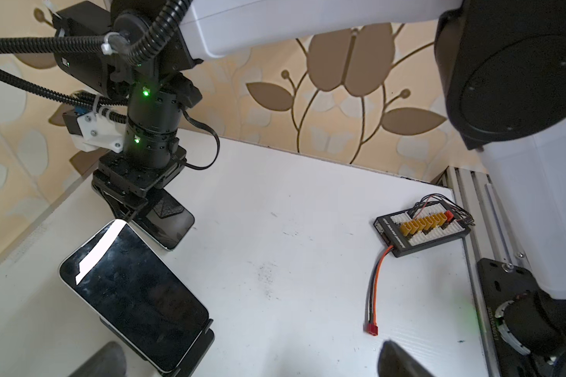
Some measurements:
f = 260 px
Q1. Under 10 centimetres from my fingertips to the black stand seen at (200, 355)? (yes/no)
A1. No

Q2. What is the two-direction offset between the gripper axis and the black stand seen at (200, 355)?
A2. Left: 6.5 centimetres, then down: 21.1 centimetres

